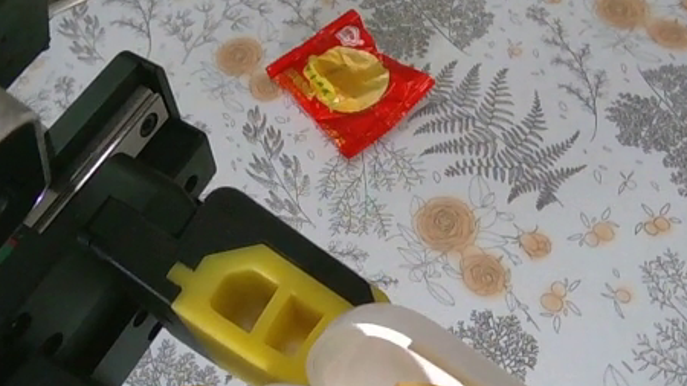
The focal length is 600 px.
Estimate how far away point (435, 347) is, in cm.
9.2
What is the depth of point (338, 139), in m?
0.426
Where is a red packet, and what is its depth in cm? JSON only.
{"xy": [354, 87], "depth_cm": 43.8}
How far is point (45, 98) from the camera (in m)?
0.492
